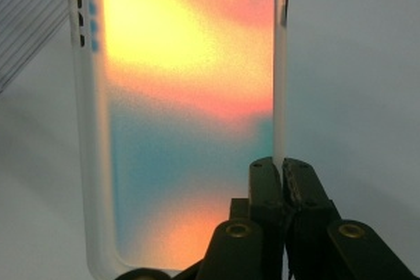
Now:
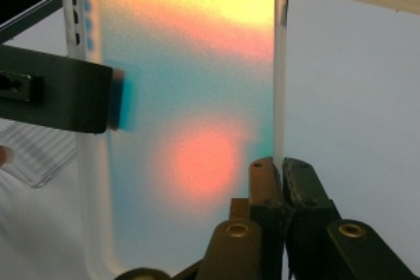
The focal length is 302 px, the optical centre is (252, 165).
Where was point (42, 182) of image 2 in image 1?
out of view
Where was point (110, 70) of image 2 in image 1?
moved
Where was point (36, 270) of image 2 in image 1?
[3, 177]
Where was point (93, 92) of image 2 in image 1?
moved
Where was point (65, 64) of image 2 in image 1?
moved
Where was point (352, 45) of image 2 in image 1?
out of view
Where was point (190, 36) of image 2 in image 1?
out of view
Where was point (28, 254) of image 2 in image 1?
out of view
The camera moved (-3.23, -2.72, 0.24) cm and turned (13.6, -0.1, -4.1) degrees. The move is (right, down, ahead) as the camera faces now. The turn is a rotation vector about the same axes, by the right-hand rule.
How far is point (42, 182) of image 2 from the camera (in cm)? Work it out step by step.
Same point in image 1: out of view, so can't triangulate
Estimated depth ≈ 25.0 cm
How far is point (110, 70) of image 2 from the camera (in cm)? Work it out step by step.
Same point in image 1: it moved, so can't triangulate
Estimated depth ≈ 12.3 cm
